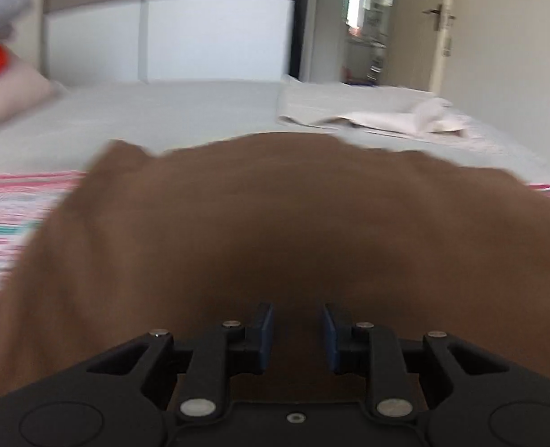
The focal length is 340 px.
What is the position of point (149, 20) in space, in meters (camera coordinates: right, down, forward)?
(-0.739, -1.169, 1.579)

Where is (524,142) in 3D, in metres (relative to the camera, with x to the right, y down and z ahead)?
(1.166, -0.394, 1.225)

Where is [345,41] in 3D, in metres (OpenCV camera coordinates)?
(0.758, -2.046, 3.305)

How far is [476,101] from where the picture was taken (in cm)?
149.8

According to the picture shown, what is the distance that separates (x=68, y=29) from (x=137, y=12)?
1.576 feet

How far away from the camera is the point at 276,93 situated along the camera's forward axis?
92.2 cm

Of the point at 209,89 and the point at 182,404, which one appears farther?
the point at 209,89

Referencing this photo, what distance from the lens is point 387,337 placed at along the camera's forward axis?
3.68 inches

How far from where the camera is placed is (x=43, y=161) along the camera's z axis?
1.386 ft

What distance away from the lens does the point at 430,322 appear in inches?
5.67

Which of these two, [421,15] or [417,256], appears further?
[421,15]

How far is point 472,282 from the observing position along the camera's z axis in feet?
0.544

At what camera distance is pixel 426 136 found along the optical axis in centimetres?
63.1

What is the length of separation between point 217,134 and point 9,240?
366mm

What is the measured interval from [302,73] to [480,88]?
1.049m

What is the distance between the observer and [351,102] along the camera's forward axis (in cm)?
80.2

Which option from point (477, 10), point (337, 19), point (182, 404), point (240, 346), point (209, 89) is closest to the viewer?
point (182, 404)

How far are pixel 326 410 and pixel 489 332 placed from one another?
12.8 cm

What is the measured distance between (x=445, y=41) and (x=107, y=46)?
2.003 metres

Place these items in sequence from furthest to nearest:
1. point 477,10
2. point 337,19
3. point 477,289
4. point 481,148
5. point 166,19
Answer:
point 337,19, point 166,19, point 477,10, point 481,148, point 477,289

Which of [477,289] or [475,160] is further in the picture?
[475,160]

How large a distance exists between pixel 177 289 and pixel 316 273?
69 millimetres

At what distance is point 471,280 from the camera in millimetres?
167
